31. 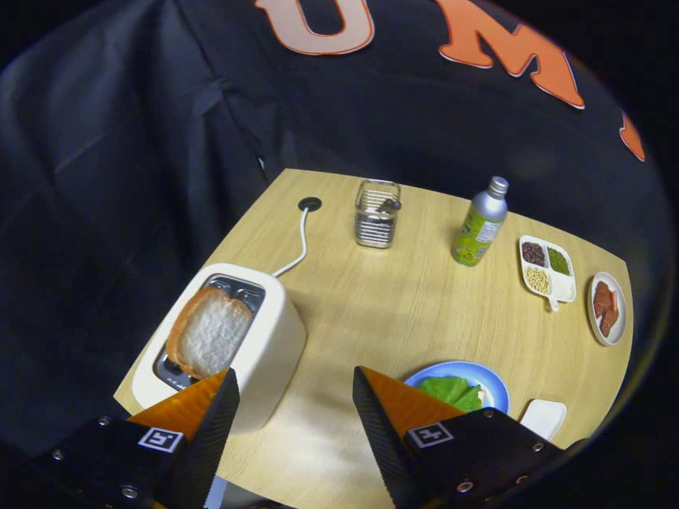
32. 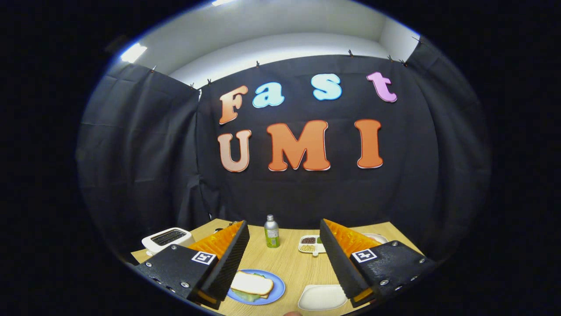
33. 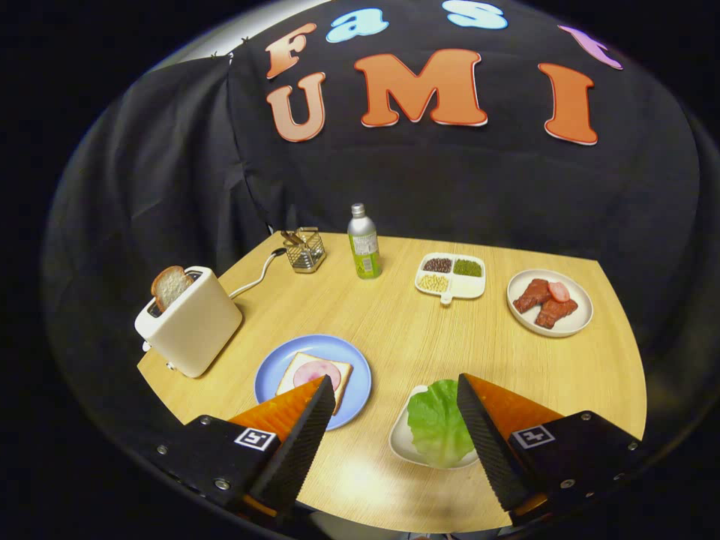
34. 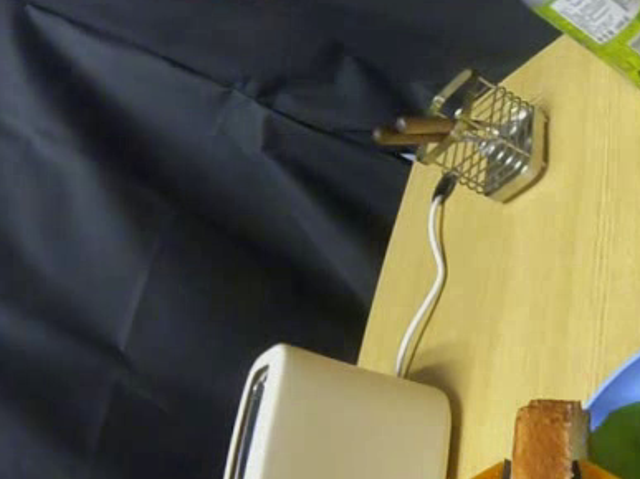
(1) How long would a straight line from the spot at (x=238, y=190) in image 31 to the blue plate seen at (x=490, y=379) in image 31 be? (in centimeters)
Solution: roughly 99.4 centimetres
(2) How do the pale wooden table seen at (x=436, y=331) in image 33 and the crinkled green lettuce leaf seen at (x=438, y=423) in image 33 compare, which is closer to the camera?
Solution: the crinkled green lettuce leaf
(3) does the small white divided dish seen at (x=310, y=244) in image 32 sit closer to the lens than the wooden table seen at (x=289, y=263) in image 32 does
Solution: no
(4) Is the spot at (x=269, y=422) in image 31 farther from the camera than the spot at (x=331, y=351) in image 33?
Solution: no
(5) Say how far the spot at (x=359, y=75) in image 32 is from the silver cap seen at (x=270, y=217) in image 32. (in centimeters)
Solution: roughly 109.1 centimetres
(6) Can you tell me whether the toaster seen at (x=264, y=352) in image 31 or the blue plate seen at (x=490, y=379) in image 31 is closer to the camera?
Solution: the toaster
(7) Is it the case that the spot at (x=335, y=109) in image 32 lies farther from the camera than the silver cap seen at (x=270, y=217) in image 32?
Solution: yes
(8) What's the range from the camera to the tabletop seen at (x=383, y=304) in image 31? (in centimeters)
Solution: roughly 42.5 centimetres
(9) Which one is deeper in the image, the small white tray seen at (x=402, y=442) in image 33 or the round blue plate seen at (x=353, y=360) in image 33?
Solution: the round blue plate
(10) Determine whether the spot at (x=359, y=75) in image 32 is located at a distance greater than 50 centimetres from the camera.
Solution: yes
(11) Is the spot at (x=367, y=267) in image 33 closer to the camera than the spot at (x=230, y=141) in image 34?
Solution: yes
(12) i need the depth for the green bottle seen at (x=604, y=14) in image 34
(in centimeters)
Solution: roughly 28.4 centimetres
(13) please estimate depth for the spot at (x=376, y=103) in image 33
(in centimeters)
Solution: roughly 56.1 centimetres
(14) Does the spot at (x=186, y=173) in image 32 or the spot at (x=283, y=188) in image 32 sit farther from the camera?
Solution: the spot at (x=186, y=173) in image 32
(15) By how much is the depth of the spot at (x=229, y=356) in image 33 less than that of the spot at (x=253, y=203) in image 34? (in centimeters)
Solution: 65.7 centimetres
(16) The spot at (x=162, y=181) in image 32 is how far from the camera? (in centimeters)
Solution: roughly 78.1 centimetres
